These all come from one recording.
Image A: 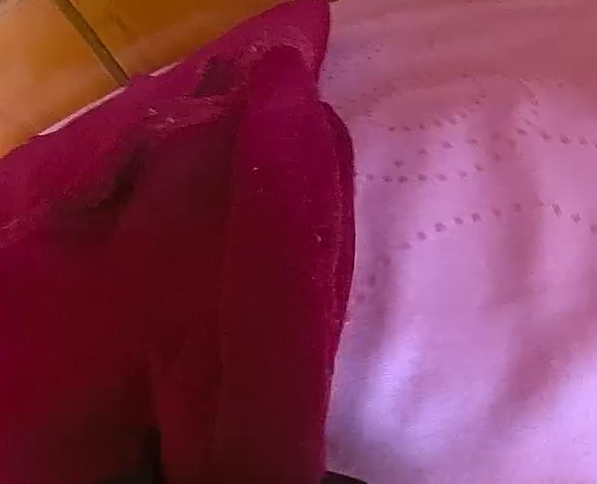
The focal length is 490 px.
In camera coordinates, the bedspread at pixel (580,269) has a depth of 16.1 cm.
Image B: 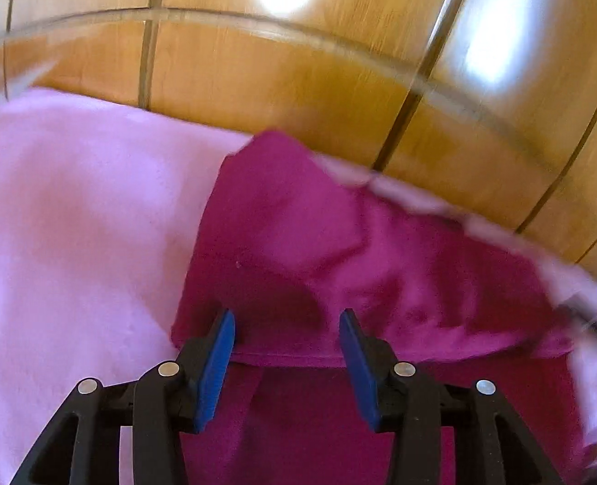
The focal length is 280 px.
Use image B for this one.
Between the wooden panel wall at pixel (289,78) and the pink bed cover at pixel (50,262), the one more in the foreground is the pink bed cover.
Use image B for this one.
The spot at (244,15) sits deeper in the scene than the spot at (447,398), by 20.0 cm.
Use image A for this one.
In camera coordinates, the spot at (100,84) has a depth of 51.4 cm.
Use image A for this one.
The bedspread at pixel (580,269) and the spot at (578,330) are 2.6 cm apart.
